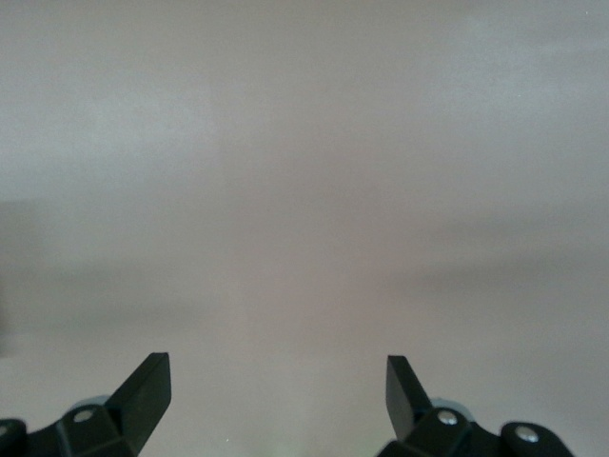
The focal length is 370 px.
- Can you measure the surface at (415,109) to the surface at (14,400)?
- 798mm
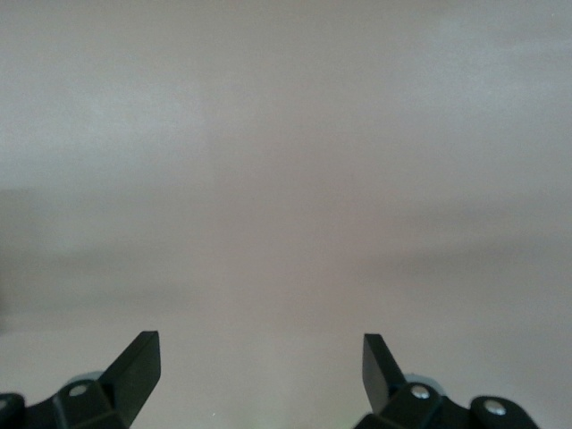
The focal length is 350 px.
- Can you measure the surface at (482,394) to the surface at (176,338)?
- 537mm
